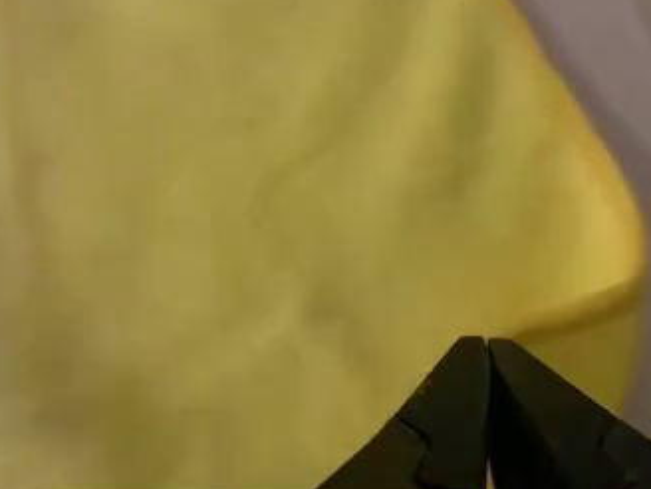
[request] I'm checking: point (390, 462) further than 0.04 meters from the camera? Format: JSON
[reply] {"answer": true}
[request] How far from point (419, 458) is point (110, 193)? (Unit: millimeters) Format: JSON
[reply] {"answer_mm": 109}
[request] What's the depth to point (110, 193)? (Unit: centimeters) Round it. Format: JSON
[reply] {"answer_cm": 15}
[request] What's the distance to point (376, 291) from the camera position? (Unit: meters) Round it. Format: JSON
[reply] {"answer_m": 0.14}
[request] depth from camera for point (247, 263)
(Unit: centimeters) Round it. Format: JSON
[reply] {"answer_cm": 14}
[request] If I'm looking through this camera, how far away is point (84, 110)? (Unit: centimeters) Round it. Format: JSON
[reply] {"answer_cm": 15}
